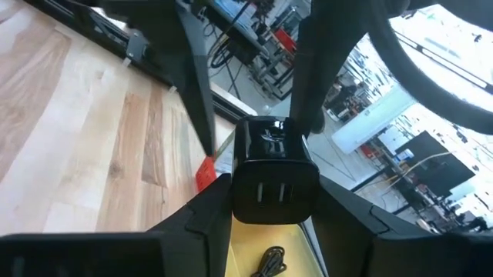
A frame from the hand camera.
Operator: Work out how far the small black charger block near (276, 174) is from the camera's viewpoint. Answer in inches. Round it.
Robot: 4 in.
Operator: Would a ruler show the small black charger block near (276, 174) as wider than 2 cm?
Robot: Yes.
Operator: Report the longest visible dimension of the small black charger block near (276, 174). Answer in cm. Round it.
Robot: 5 cm.
